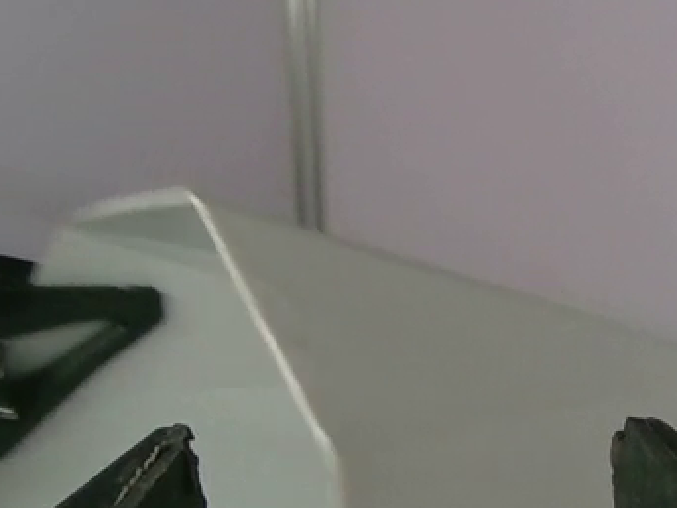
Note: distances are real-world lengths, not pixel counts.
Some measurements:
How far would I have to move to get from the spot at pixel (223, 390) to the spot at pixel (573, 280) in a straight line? Around 18.5 inches.
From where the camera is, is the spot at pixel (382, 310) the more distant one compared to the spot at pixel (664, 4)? no
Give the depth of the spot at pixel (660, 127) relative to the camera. 23.8 inches from the camera.
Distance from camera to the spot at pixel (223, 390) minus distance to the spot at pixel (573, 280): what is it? Close to -15.3 inches.
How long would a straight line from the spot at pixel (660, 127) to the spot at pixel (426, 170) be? ~10.3 inches
